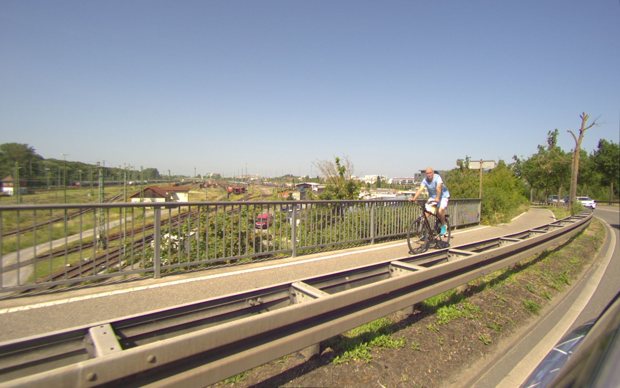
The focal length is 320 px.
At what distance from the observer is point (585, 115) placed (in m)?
16.2

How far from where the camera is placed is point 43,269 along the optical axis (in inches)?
1281

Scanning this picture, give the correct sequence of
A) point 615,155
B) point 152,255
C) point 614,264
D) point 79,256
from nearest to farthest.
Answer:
point 614,264 → point 152,255 → point 79,256 → point 615,155

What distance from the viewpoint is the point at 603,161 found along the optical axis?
164 ft

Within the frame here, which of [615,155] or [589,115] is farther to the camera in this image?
[615,155]

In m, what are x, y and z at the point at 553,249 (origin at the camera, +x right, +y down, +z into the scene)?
(5.58, 1.29, 7.23)

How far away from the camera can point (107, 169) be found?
43.6m

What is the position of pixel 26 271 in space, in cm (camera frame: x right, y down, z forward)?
(-2785, 774, 3196)

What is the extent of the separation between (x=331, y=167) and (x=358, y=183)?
5.54 feet

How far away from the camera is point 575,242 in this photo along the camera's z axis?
8.81m

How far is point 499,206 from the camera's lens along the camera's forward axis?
14382 millimetres

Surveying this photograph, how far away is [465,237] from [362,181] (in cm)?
696

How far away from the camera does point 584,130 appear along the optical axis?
16346 mm

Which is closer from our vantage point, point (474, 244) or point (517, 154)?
point (474, 244)

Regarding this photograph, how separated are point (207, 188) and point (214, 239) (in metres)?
70.0

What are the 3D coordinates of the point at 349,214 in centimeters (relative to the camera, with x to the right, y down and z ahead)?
(111, 59, 809)

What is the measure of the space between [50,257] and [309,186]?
129ft

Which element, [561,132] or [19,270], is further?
[561,132]

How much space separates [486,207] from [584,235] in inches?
132

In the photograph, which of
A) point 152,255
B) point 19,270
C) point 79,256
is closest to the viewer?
point 152,255

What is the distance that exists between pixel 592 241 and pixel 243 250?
115 ft

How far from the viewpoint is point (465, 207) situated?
11183 millimetres

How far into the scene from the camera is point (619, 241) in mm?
10468
